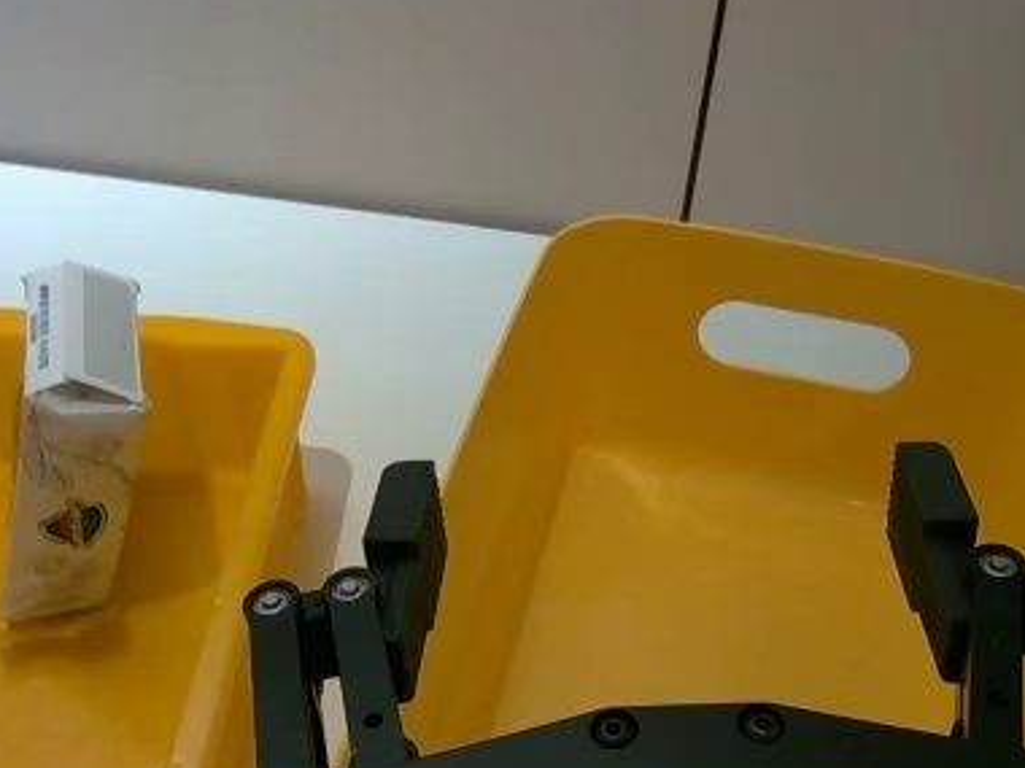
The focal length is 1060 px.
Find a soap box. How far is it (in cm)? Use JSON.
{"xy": [84, 402], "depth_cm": 31.3}
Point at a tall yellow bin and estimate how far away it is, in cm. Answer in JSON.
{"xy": [664, 516], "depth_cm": 43.4}
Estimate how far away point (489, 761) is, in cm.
11.3
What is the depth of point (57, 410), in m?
0.31
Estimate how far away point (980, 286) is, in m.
0.39
